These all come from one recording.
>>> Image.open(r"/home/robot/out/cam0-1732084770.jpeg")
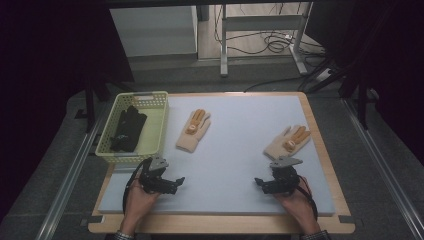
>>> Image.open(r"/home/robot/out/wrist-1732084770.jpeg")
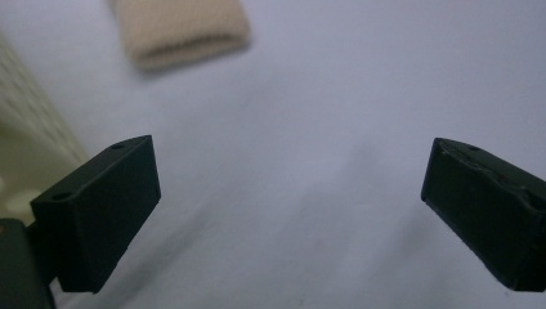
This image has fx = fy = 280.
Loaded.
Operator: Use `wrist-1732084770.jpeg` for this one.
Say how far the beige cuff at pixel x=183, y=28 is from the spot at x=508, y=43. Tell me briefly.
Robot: roughly 0.199 meters
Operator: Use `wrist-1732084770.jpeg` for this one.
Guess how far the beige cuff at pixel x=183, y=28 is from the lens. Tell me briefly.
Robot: It's roughly 0.151 meters from the lens.
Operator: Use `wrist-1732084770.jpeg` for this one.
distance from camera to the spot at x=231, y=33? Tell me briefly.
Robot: It's roughly 0.160 meters from the lens.
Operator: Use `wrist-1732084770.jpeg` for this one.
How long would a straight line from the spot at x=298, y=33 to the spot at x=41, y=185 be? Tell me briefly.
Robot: approx 0.155 meters
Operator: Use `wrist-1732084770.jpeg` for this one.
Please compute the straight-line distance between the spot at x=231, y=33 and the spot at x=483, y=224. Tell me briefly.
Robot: approx 0.148 meters
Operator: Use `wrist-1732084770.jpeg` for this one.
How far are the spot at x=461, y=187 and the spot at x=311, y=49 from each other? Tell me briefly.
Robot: 0.127 meters
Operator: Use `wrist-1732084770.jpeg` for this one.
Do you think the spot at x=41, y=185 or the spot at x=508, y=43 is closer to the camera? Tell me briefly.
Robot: The spot at x=41, y=185 is closer to the camera.
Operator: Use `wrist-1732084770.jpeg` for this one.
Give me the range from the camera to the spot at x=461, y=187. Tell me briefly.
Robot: About 0.073 meters.
